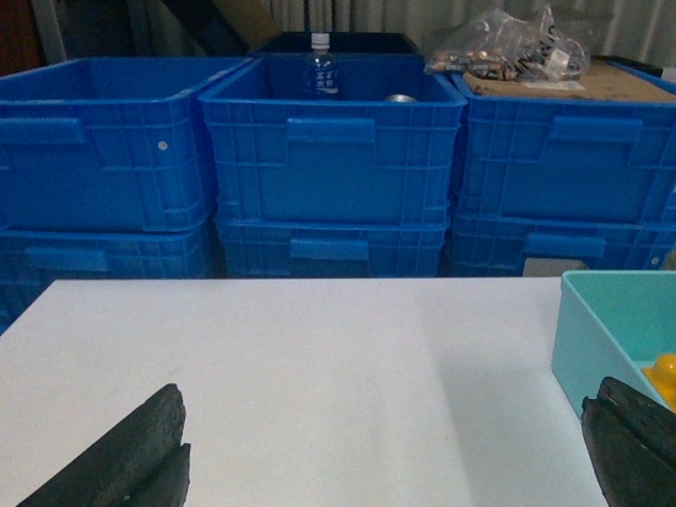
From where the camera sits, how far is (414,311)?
56.2cm

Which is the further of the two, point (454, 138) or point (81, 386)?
point (454, 138)

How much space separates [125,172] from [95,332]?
0.184 m

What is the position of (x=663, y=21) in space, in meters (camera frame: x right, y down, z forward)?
(1.261, -0.901, 1.940)

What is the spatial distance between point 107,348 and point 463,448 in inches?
14.30

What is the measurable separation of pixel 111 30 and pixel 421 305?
966 millimetres

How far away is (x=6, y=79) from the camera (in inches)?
26.86

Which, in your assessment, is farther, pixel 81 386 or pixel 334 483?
pixel 81 386

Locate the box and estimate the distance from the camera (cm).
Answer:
(582, 327), 39.4 cm

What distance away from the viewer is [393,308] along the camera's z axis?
1.862 feet

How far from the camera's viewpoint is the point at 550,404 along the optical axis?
428 millimetres

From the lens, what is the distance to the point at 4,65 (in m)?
0.869

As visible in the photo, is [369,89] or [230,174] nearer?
[230,174]

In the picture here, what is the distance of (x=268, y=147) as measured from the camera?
605 millimetres

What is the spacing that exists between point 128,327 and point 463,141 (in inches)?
18.34

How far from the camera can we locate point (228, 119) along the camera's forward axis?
590mm

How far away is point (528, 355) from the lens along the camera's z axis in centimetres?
49.0

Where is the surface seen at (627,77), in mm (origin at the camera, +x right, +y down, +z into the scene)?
(465, -282, 800)
